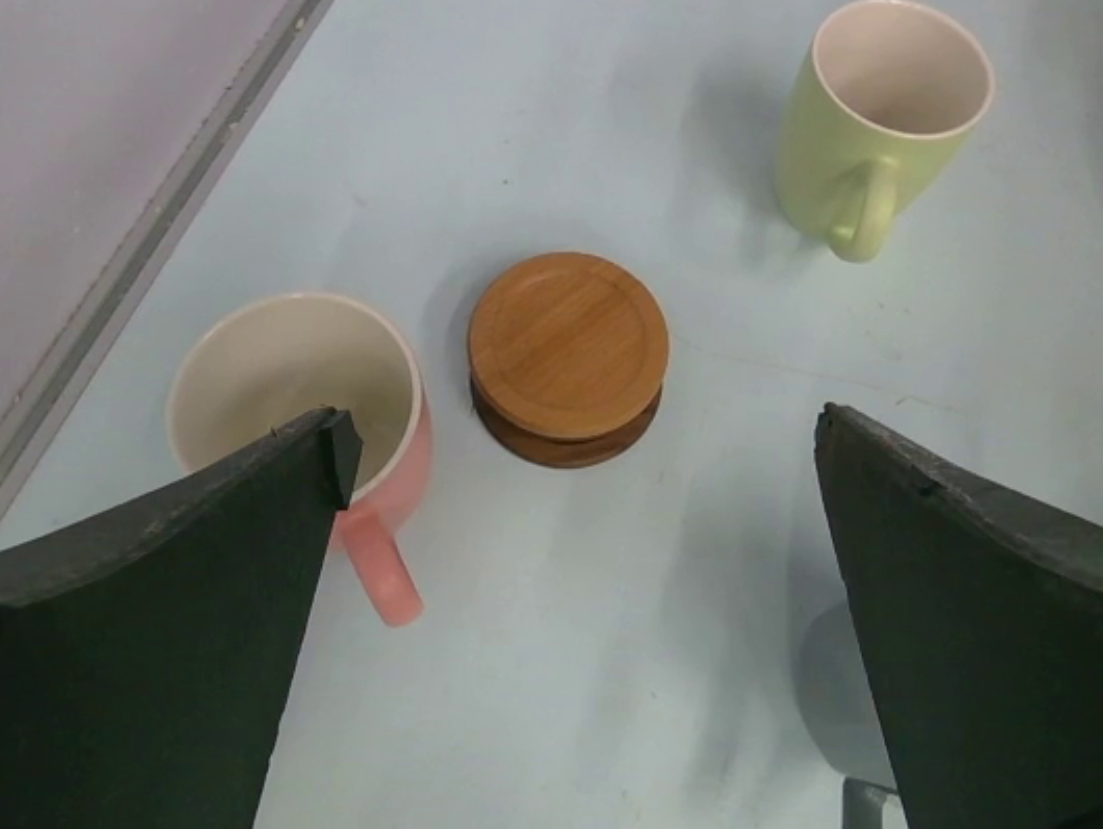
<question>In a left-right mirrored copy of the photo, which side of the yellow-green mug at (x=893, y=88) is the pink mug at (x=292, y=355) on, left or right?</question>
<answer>Right</answer>
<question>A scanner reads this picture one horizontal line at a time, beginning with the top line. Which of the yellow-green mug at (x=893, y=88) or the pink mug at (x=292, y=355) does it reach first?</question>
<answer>The yellow-green mug</answer>
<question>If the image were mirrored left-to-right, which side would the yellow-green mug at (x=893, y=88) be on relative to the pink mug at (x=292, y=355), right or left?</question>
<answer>Left</answer>
